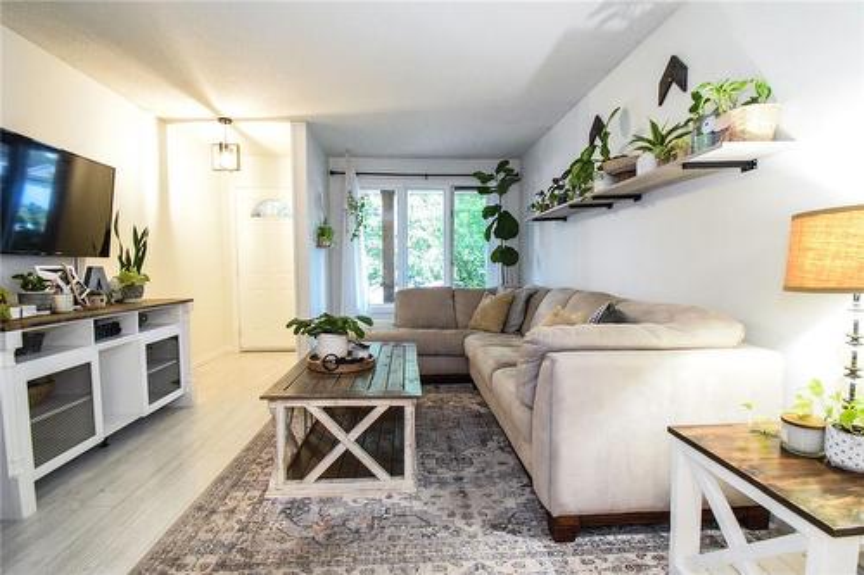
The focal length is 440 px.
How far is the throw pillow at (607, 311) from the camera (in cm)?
227.1
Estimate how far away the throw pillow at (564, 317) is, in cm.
283.6
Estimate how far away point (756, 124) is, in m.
1.694
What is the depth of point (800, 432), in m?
1.251
